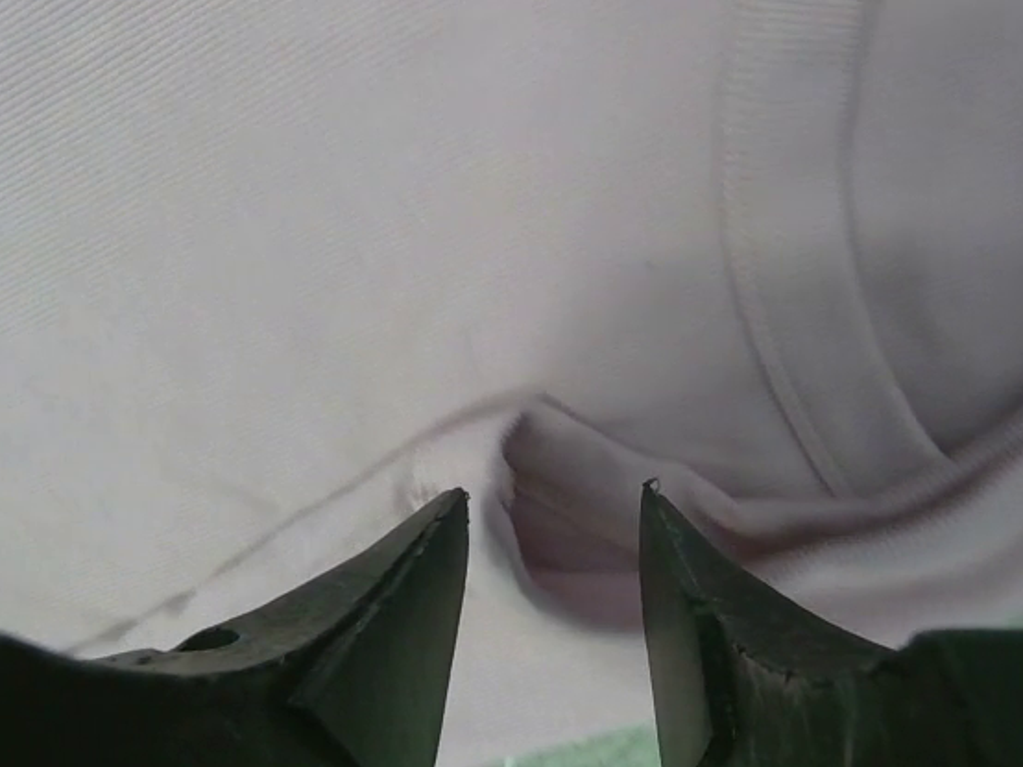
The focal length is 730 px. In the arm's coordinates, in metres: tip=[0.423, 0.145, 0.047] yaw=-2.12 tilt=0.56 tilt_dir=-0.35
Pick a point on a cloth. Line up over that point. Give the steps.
Cloth: pixel (333, 252)
Where the gripper would land: (571, 456)
Gap right in the image ≈ -0.054 m
Gap up in the image ≈ 0.048 m
Image right, in the arm's axes = (cos(yaw), sin(yaw)) = (cos(-2.12), sin(-2.12)) = (-0.522, -0.853)
Image up, in the arm's axes = (-sin(yaw), cos(yaw)) = (0.853, -0.522)
Move = gap right · image right + gap up · image up = -0.054 · (-0.522, -0.853) + 0.048 · (0.853, -0.522) = (0.069, 0.021) m
Target = tip + move = (0.423, 0.145) + (0.069, 0.021) = (0.492, 0.166) m
Length of the move = √(0.069² + 0.021²) = 0.072 m
Lined up already (within 0.02 m)? 0.072 ≥ 0.02, so no
